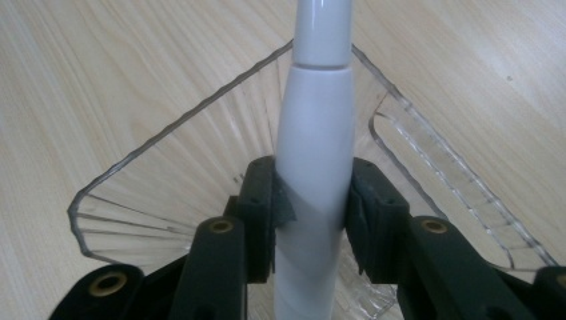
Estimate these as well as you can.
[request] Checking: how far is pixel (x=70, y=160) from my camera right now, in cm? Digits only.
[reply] 19
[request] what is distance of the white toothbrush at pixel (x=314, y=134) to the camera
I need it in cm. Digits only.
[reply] 8
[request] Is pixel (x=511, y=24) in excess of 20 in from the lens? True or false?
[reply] False.
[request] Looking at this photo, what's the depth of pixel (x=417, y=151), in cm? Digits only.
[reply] 19
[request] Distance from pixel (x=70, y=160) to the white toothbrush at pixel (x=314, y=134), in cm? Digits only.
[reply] 19
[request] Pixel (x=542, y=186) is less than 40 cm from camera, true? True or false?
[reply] True.
